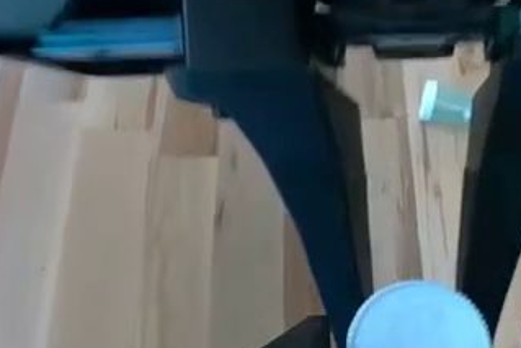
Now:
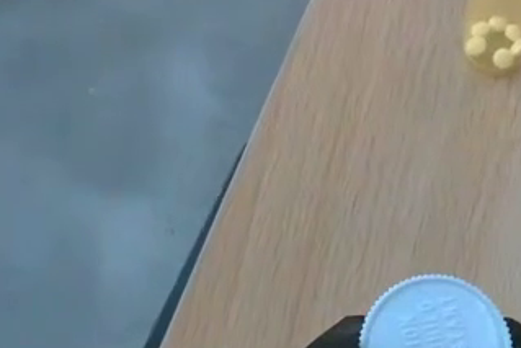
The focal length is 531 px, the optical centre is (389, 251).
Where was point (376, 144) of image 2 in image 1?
out of view
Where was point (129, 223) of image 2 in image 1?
out of view
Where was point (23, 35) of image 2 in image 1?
out of view
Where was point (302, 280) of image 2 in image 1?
out of view
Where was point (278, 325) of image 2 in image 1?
out of view
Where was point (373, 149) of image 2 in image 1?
out of view
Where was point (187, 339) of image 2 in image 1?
out of view
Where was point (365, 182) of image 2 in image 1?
out of view
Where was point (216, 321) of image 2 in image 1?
out of view
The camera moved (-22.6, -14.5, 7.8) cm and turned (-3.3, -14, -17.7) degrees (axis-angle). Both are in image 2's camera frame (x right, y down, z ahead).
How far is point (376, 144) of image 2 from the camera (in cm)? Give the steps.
Match in image 1: out of view, so can't triangulate
Estimated depth ≈ 16.4 cm
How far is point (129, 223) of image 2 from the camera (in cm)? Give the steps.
Match in image 1: out of view, so can't triangulate
Estimated depth ≈ 119.2 cm
